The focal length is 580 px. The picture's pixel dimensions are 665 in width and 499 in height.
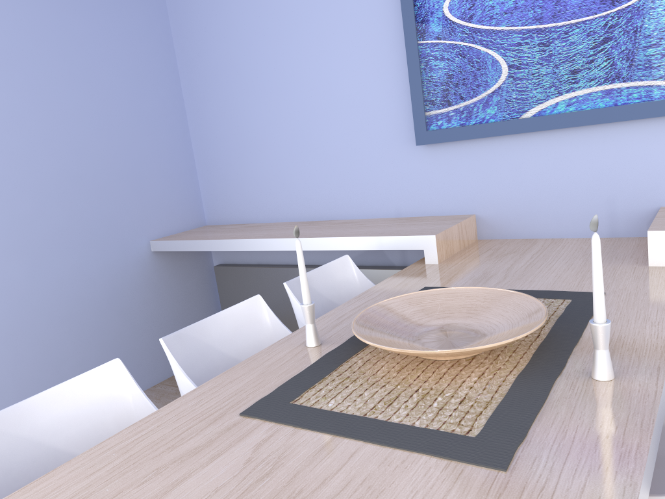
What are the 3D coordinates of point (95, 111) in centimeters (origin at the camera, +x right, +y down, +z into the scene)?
(-128, -75, 311)

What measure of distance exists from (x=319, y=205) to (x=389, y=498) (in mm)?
2397

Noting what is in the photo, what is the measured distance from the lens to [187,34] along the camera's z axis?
11.4ft

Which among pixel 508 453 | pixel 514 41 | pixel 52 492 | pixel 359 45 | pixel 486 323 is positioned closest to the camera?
pixel 508 453

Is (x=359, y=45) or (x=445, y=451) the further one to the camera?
(x=359, y=45)

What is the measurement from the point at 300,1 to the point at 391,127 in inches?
32.6

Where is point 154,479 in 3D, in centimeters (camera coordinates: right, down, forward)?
(-33, 42, 106)

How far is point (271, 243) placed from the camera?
286 cm

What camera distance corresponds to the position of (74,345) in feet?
9.85

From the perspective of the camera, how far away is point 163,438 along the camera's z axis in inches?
47.9

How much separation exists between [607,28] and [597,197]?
665mm

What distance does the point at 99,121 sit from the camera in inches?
123

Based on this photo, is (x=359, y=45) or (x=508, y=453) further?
(x=359, y=45)

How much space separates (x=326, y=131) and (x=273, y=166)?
0.43 metres

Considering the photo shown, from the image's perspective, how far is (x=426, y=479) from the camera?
0.95 metres

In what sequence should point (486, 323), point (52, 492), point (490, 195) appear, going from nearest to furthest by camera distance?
point (52, 492) < point (486, 323) < point (490, 195)

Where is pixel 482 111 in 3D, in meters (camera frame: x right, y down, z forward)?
(0.66, -0.60, 2.52)

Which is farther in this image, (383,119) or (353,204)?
(353,204)

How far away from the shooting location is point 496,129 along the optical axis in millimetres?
2501

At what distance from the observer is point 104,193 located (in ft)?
10.3

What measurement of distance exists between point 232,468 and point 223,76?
276cm

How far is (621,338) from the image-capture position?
1.39 m

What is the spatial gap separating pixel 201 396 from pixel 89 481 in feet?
1.15
